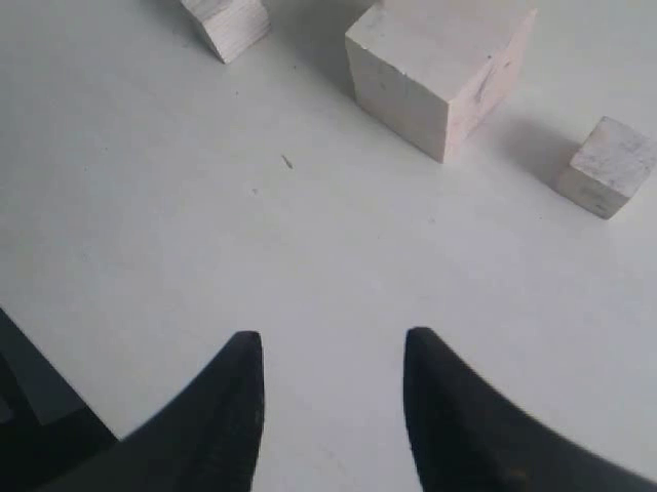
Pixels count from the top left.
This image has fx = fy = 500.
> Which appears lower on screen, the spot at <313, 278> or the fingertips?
the fingertips
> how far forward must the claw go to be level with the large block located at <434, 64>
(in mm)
204 millimetres
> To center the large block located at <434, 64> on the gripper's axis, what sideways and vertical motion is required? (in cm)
6.3 centimetres right, 5.9 centimetres up
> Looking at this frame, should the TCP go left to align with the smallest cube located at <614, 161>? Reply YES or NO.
NO
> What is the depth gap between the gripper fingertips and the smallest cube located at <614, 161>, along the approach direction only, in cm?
18.6 centimetres
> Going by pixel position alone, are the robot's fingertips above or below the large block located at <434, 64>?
below
